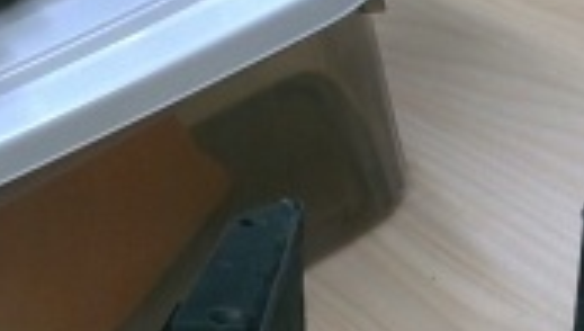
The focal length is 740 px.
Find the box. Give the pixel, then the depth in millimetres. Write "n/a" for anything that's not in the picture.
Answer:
(55, 59), 229mm
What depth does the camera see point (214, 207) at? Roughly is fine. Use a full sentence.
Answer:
The distance from the camera to point (214, 207) is 271mm.
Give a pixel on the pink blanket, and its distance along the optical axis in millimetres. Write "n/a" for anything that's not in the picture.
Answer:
n/a
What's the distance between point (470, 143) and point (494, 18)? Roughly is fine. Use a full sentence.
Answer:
As the crow flies, point (470, 143) to point (494, 18) is 86mm.
